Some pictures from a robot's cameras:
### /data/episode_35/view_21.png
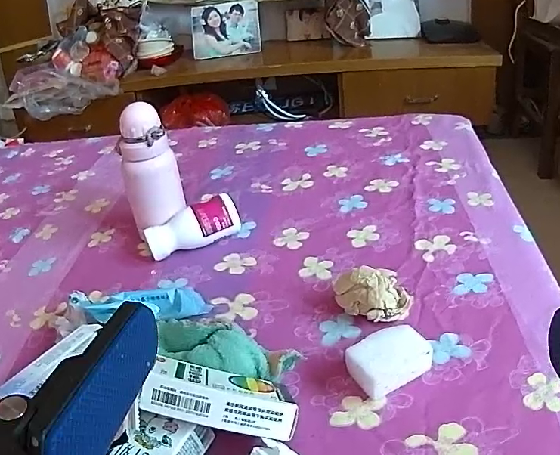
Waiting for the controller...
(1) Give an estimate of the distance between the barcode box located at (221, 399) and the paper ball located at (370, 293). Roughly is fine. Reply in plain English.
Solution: The barcode box located at (221, 399) and the paper ball located at (370, 293) sit about 17 cm from each other.
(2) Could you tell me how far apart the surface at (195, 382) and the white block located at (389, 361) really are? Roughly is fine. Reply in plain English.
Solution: The straight-line distance between the surface at (195, 382) and the white block located at (389, 361) is 14 cm.
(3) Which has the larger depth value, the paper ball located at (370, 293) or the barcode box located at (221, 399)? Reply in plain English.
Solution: Looking at the paper ball located at (370, 293) and the barcode box located at (221, 399), the one further back is the paper ball.
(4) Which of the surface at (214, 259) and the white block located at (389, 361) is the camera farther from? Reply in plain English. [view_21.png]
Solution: Comparing how far the surface at (214, 259) and the white block located at (389, 361) are from the camera, the farther is the surface at (214, 259).
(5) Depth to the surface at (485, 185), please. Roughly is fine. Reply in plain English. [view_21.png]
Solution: The surface at (485, 185) sits 59 cm from the camera.
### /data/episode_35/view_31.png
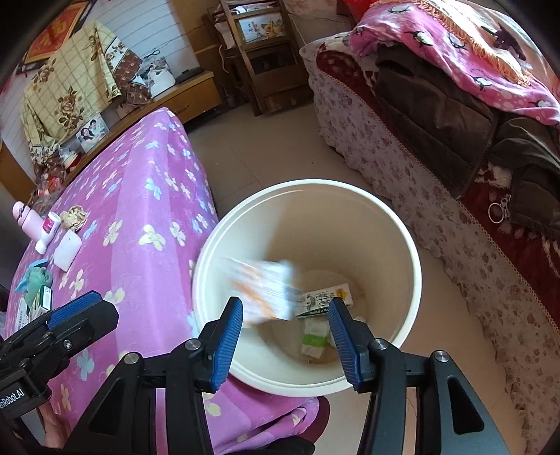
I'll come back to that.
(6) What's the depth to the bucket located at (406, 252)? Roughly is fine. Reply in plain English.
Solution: From where the picture was taken, the bucket located at (406, 252) is about 21 cm away.
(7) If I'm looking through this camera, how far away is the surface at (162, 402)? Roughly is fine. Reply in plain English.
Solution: Relative to the camera, the surface at (162, 402) sits at a depth of 11 cm.
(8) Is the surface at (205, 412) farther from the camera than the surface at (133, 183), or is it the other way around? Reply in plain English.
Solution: As for the surface at (205, 412) and the surface at (133, 183), the farther away is the surface at (133, 183).
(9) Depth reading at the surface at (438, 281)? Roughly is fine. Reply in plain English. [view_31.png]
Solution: Seen from the camera, the surface at (438, 281) lies at a depth of 50 cm.
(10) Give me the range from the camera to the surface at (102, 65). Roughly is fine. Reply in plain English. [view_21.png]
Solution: The depth of the surface at (102, 65) is 148 cm.
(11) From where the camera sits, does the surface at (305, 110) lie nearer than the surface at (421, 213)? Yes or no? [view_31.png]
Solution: no
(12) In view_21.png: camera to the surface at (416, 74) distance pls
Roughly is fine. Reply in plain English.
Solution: The surface at (416, 74) appears at a camera distance of 141 cm.
